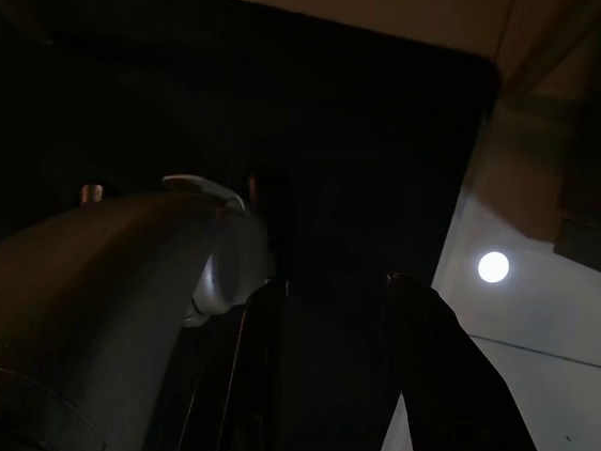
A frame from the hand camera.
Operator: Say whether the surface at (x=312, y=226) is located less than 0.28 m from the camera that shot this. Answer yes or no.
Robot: no
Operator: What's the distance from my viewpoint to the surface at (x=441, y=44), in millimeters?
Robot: 583 mm
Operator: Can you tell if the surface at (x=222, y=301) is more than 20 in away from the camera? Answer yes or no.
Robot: no
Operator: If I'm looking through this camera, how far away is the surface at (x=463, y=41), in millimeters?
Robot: 583 mm
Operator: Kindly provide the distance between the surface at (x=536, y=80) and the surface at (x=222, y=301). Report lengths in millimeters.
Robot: 457 mm
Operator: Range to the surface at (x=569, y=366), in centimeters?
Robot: 64.7 cm
